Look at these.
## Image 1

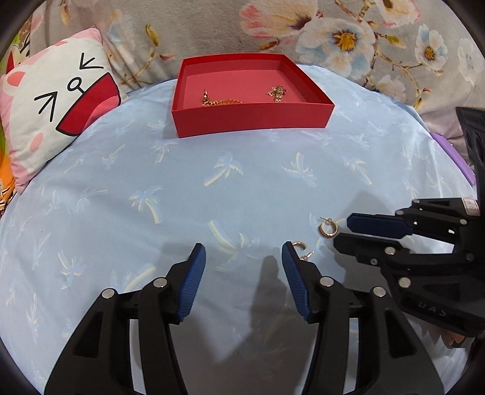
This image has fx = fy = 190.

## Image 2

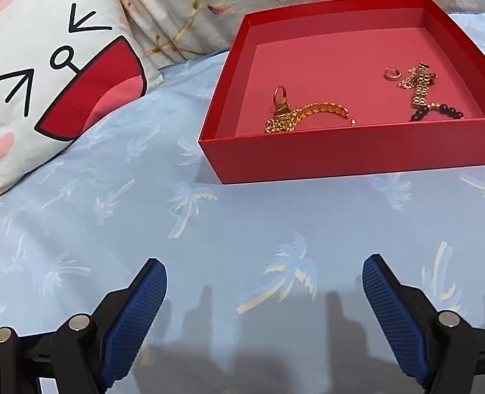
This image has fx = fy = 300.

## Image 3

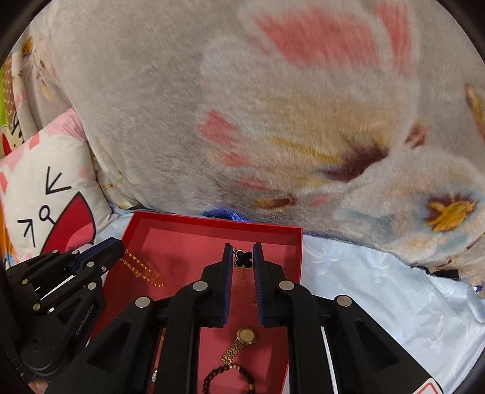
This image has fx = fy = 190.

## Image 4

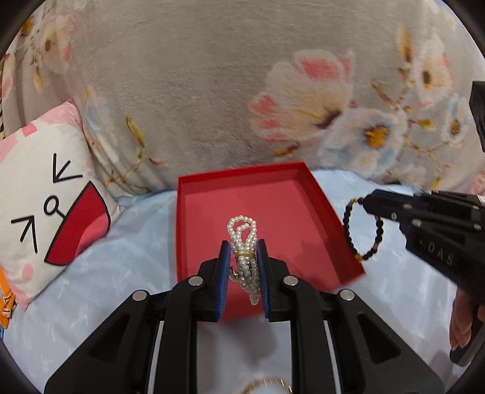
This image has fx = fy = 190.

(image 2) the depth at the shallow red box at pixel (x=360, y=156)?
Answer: Approx. 19.0 cm
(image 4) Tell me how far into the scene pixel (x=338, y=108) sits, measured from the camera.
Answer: Approx. 26.9 cm
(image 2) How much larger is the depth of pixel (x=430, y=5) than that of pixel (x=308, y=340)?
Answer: Approx. 12.1 cm
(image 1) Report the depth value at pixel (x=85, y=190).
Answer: Approx. 17.7 cm
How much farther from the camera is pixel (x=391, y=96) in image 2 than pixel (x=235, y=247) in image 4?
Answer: 12.0 cm
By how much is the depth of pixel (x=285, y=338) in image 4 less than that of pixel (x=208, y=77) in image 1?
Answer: 17.5 cm
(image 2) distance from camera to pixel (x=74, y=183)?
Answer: Approx. 30.8 cm
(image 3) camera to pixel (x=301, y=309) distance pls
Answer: Approx. 6.3 cm
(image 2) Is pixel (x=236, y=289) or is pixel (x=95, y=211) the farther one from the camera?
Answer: Pixel (x=95, y=211)
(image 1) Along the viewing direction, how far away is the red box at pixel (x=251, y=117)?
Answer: Approx. 24.3 cm
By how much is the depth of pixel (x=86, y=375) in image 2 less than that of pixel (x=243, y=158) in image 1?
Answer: 16.3 cm
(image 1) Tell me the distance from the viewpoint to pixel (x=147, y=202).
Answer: Approx. 17.0 cm
